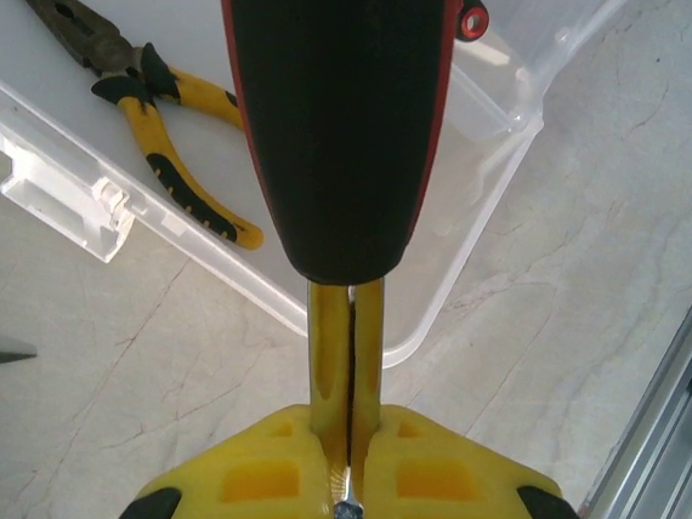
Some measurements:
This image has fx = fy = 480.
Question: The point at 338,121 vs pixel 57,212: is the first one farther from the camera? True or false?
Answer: false

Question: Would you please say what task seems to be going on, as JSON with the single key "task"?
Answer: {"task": "handling tools at a clear plastic container"}

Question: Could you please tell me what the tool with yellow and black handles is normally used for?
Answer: Gripping, bending or cutting wire

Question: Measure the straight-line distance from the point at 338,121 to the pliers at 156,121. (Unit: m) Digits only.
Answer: 0.183

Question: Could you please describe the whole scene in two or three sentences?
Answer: A clear plastic container sits on a pale, marble-patterned surface, with a pair of yellow-and-black-handled pliers inside it. A dark object with red edges fills the upper middle of the view, just beyond the yellow gripper fingers at the bottom. A metallic edge is visible at the lower right.

